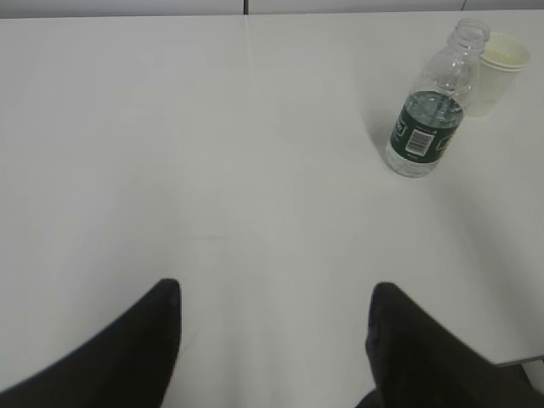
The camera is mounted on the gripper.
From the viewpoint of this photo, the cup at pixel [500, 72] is 19 in away.
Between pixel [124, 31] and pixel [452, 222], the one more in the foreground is pixel [452, 222].
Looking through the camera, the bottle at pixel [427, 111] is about 16 in away.
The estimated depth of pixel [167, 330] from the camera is 4 in.
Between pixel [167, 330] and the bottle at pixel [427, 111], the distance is 14 in.
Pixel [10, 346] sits 13 in from the camera.
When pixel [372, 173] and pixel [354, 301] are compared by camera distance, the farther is pixel [372, 173].
